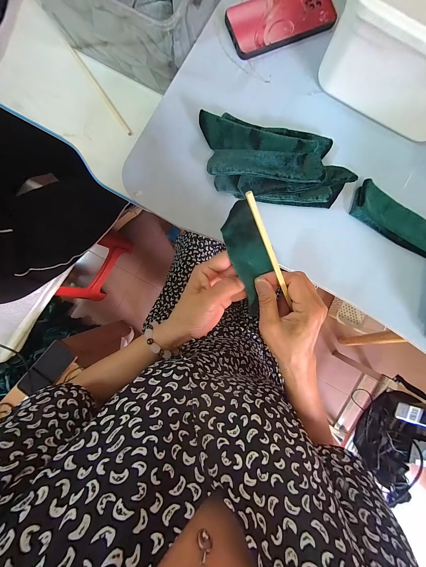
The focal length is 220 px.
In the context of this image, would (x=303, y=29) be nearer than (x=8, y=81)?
Yes

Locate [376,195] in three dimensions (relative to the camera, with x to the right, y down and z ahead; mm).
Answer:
(251, -136, 334)

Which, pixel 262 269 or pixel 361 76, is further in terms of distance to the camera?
pixel 361 76

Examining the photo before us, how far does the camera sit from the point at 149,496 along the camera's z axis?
6.23 inches

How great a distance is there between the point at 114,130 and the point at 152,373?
1.569 ft

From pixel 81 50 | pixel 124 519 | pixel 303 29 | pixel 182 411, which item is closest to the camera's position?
pixel 124 519

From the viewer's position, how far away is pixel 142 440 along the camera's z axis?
182 millimetres

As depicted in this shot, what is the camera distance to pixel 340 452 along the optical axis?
0.288 m

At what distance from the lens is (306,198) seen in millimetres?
332

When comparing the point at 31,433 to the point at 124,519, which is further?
the point at 31,433

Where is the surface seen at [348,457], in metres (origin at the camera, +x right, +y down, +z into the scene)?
(0.175, 0.224, 0.280)

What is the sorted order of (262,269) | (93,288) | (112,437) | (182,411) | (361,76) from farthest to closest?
(93,288) → (361,76) → (262,269) → (182,411) → (112,437)

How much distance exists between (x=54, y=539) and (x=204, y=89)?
0.515m

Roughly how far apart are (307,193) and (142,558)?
0.409 m

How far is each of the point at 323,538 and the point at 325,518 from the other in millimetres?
16

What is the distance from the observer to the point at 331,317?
3.191 ft

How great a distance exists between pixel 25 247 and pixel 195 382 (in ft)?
1.766

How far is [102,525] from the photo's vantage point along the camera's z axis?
0.463 ft

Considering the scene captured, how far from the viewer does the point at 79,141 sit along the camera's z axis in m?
0.407

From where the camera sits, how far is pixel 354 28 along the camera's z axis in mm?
258

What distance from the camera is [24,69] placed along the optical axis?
1.391 feet

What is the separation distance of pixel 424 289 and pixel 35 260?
0.786 meters

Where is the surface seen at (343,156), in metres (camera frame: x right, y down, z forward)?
(0.208, -0.202, 0.346)
